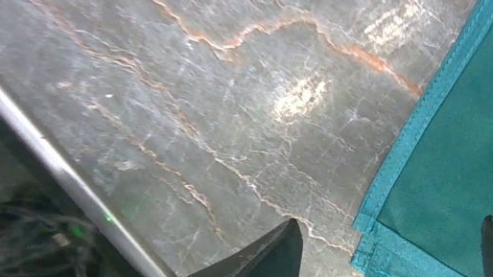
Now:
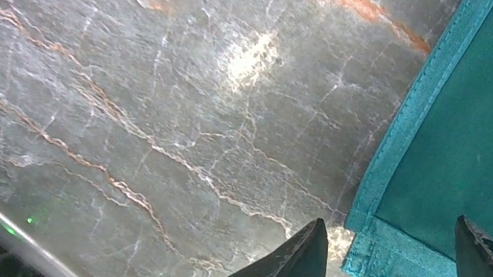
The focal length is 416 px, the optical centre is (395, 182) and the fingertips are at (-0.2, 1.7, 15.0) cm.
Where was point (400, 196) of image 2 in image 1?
[397, 205]
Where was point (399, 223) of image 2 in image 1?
[396, 227]
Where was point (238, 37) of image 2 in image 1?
[283, 81]
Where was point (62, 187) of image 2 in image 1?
[148, 186]
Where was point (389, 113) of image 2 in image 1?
[391, 140]
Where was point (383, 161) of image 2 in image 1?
[384, 177]
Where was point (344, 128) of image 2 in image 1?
[357, 151]
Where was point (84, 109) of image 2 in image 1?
[171, 130]
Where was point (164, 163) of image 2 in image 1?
[222, 172]
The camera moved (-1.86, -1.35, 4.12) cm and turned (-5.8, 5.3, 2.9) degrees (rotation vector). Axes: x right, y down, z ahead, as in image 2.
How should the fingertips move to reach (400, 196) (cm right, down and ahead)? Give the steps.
Same point in image 1: (397, 205)
Lens distortion: small
With the camera's turn undone = (397, 205) rotated by (5.8, -5.3, -2.9) degrees = (359, 164)
Parallax in x = 359 − 400 = -41 px
Pixels from centre = 359 − 395 = -36 px
Depth = (focal length × move right − pixels from centre × move ahead) ÷ parallax = (416 × (-1.86) − (-36) × 4.12) ÷ (-41) = (-773.76 − (-148.32)) ÷ (-41) = -625.44 ÷ (-41) = 15.3 cm
Right of the camera = (x − centre x) × depth ÷ focal length = (400 − 395) × 15.3 ÷ 416 = 0.2 cm
Down from the camera = (y − centre y) × depth ÷ focal length = (196 − 182) × 15.3 ÷ 416 = 0.5 cm
From the fingertips = (right, down, depth) − fingertips = (0.2, 0.5, 15.3) − (-0.2, 1.7, 15.0) = (0.4, -1.2, 0.3) cm
If I closed now, would that point be between the fingertips? maybe
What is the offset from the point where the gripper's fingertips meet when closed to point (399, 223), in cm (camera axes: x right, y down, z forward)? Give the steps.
Same point in image 1: (396, 227)
Lens distortion: small
With the camera's turn undone = (396, 227) rotated by (5.8, -5.3, -2.9) degrees = (359, 186)
Parallax in x = 359 − 399 = -40 px
Pixels from centre = 359 − 395 = -36 px
Depth = (focal length × move right − pixels from centre × move ahead) ÷ parallax = (416 × (-1.86) − (-36) × 4.12) ÷ (-40) = (-773.76 − (-148.32)) ÷ (-40) = -625.44 ÷ (-40) = 15.6 cm
Right of the camera = (x − centre x) × depth ÷ focal length = (399 − 395) × 15.6 ÷ 416 = 0.1 cm
Down from the camera = (y − centre y) × depth ÷ focal length = (223 − 182) × 15.6 ÷ 416 = 1.5 cm
From the fingertips = (right, down, depth) − fingertips = (0.1, 1.5, 15.6) − (-0.2, 1.7, 15.0) = (0.3, -0.2, 0.6) cm
If I closed now, would that point be between the fingertips? maybe
